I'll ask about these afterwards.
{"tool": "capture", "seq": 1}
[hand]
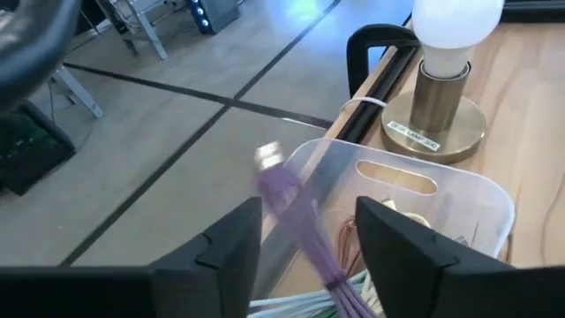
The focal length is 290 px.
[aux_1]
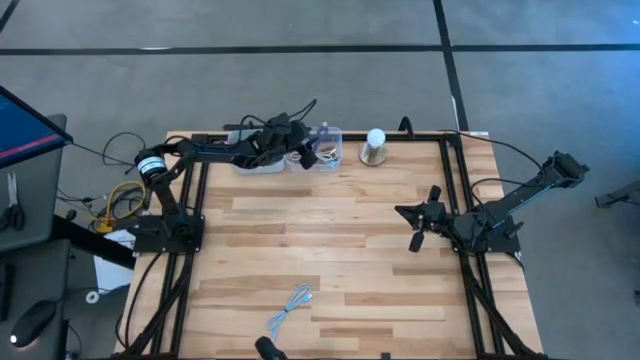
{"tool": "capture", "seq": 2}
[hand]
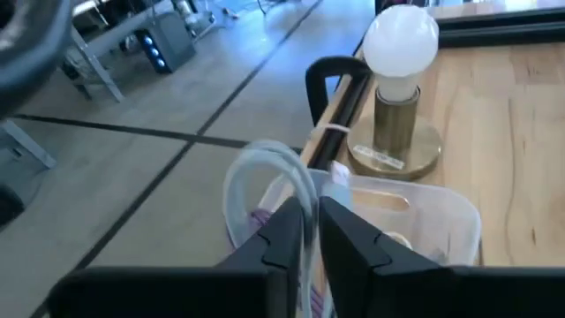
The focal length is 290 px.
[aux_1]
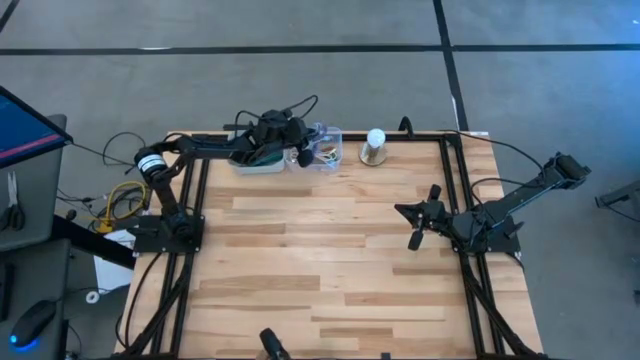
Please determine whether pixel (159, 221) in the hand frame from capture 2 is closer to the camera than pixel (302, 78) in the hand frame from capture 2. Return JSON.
{"result": true}
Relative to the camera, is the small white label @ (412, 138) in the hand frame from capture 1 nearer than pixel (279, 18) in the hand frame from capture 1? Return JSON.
{"result": true}
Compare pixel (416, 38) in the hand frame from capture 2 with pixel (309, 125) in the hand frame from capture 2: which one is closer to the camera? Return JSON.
{"result": "pixel (416, 38) in the hand frame from capture 2"}
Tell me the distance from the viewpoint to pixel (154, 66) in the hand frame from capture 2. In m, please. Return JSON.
{"result_m": 3.23}
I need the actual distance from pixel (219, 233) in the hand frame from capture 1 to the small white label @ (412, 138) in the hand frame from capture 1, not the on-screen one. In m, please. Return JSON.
{"result_m": 0.25}
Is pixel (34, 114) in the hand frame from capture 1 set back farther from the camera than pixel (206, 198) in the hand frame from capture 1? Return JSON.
{"result": true}
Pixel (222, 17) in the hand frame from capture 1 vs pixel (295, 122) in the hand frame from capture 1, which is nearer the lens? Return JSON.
{"result": "pixel (295, 122) in the hand frame from capture 1"}
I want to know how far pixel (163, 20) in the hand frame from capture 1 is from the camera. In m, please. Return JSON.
{"result_m": 3.51}
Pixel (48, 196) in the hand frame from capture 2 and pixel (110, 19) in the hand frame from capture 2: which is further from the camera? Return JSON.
{"result": "pixel (110, 19) in the hand frame from capture 2"}
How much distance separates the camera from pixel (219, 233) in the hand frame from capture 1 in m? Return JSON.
{"result_m": 0.07}
